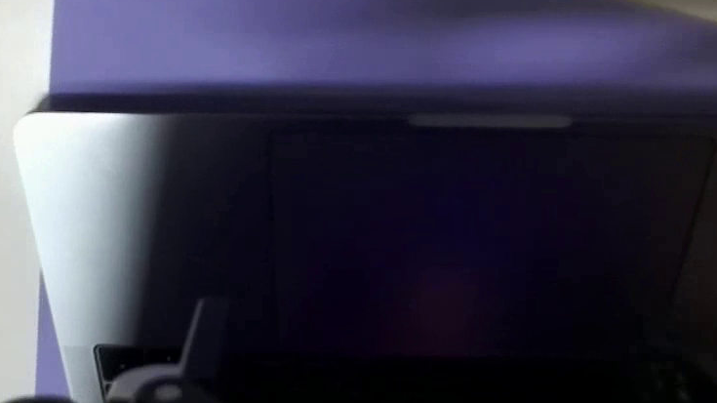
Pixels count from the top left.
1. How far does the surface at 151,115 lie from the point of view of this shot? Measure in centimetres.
The surface at 151,115 sits about 22.0 cm away.
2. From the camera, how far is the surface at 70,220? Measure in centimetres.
23.3 cm.
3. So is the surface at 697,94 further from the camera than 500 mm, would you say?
No
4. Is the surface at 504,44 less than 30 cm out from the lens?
Yes
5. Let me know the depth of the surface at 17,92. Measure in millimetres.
Looks like 233 mm.
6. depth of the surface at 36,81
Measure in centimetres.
23.2 cm.
